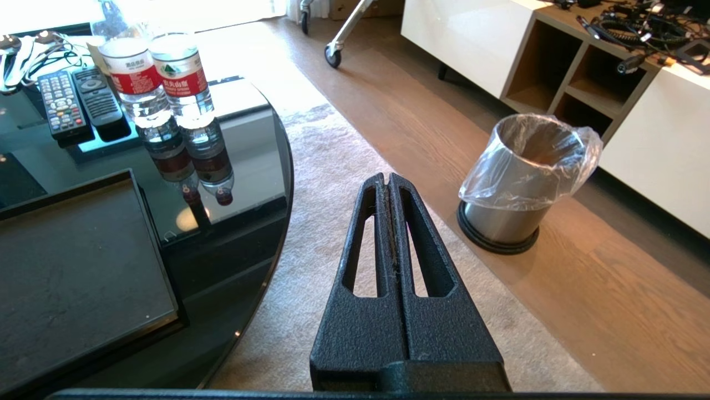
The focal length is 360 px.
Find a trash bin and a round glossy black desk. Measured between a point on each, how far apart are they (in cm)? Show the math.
Trash bin: at (522, 183), depth ≈ 77.9 cm
Round glossy black desk: at (243, 139), depth ≈ 55.1 cm
Difference in the image plane ≈ 53.2 cm
Depth difference = 77.9 − 55.1 = 22.8 cm
Total distance = √(difference in the image plane² + depth difference²) = √(53.2² + 22.8²) = 57.9 cm
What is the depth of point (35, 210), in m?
0.42
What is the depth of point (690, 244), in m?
1.03
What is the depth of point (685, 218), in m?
0.92
